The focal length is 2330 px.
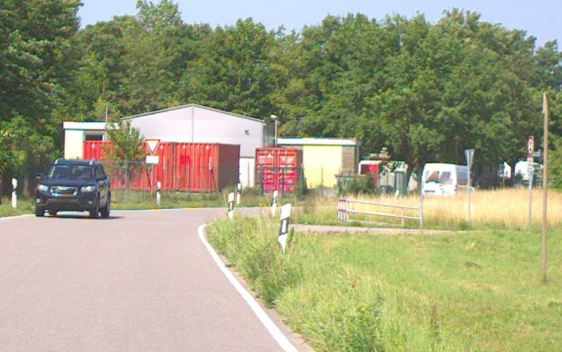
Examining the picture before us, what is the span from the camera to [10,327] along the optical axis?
21.2 m

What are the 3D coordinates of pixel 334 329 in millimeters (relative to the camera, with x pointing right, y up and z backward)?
(483, -1363, -20834)

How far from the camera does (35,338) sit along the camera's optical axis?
1976cm

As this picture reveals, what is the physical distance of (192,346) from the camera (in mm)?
19692

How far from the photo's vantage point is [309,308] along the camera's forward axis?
23561mm

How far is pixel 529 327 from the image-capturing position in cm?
3329

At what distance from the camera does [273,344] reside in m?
20.4

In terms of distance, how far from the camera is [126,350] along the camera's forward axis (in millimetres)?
19121

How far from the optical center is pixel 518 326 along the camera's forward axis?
111 ft

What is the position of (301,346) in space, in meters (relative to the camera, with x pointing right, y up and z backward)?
(0.17, -1.46, -20.18)

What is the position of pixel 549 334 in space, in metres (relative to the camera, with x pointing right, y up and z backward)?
(3.72, -2.18, -32.44)

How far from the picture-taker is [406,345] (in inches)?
657
